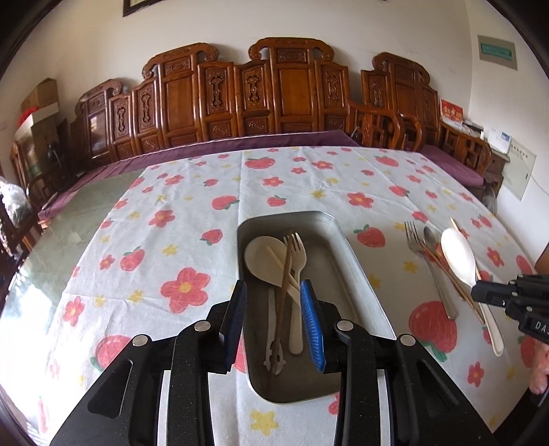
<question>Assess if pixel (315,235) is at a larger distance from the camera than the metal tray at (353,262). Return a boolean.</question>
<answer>True</answer>
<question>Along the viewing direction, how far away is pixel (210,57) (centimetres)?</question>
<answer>89 centimetres from the camera.</answer>
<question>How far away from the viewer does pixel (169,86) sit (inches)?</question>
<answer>Roughly 37 inches from the viewpoint.</answer>
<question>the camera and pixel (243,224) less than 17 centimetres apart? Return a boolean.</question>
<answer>False</answer>
